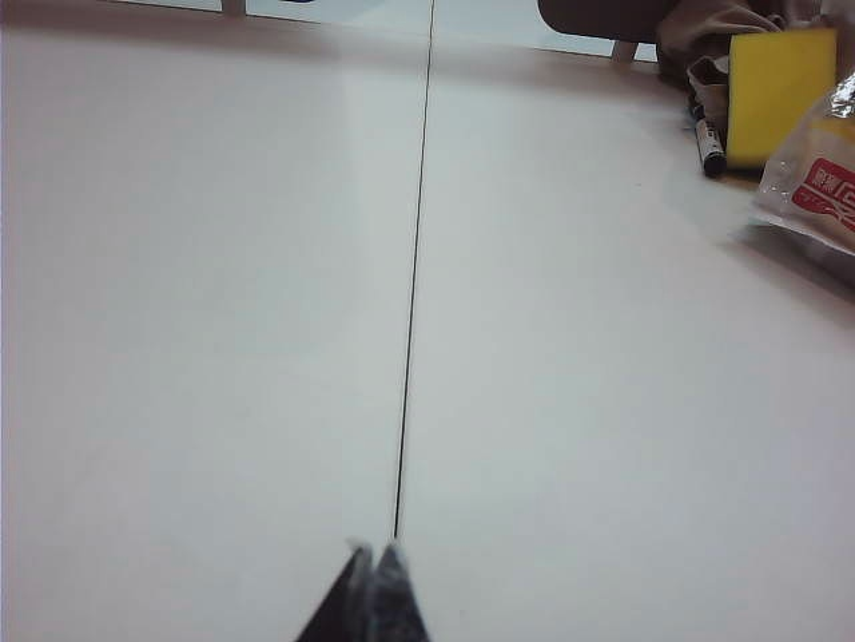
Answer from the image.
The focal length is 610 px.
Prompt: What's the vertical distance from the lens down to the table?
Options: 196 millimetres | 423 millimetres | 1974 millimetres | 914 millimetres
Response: 196 millimetres

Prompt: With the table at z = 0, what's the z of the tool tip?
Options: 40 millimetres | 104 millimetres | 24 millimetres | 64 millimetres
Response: 104 millimetres

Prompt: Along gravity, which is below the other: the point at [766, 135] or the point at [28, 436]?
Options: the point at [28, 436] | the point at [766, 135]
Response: the point at [28, 436]

